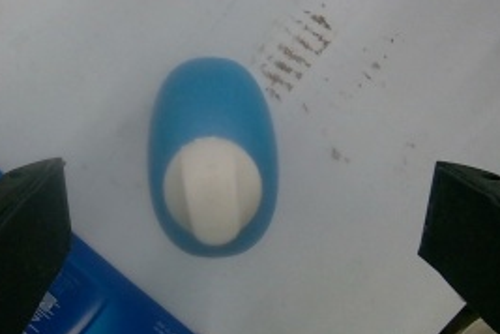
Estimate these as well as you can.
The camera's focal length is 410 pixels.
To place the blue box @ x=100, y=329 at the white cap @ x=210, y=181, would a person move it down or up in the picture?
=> Up
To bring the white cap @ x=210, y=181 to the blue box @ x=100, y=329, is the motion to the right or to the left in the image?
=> Left
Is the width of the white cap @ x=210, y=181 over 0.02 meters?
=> Yes
